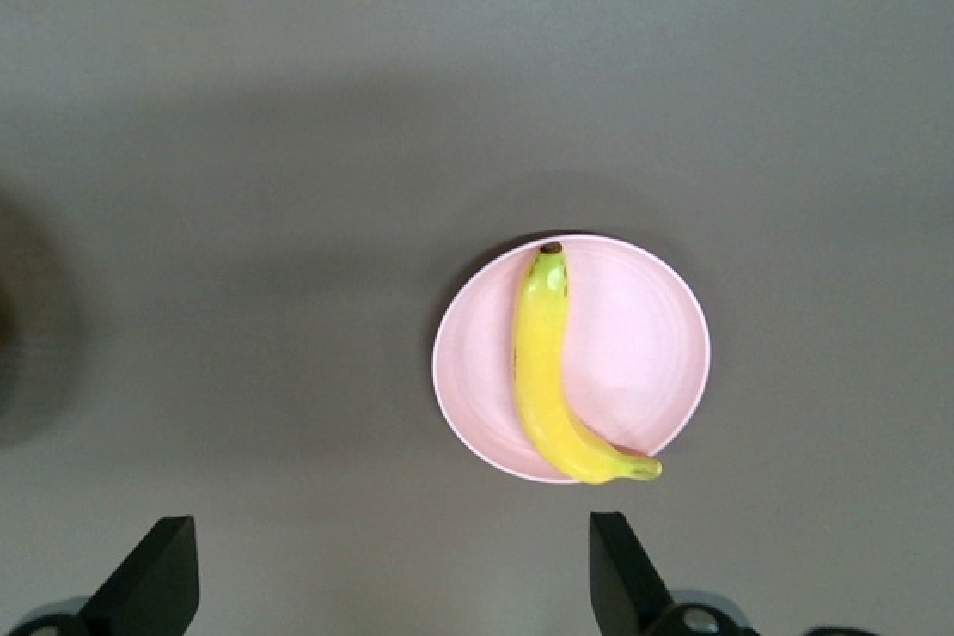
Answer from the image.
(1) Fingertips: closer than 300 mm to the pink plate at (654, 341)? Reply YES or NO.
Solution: NO
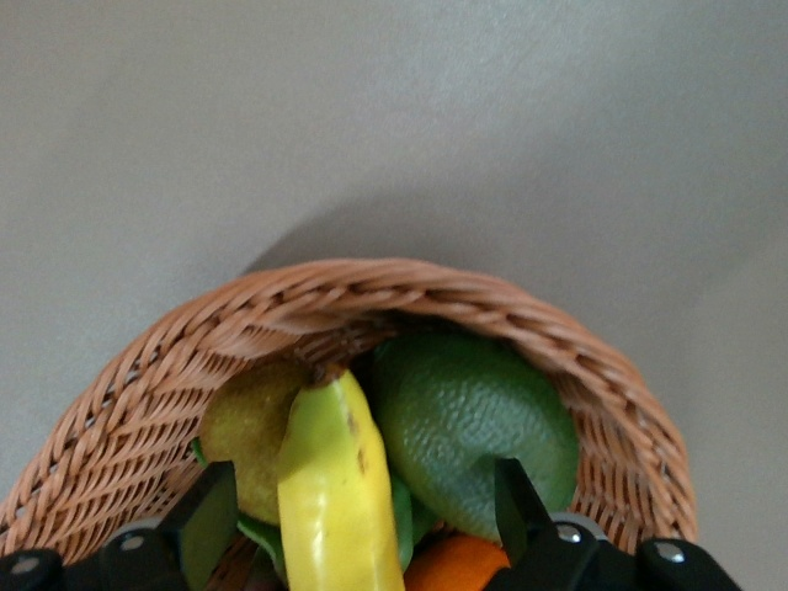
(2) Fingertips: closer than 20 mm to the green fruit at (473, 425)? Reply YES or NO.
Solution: NO
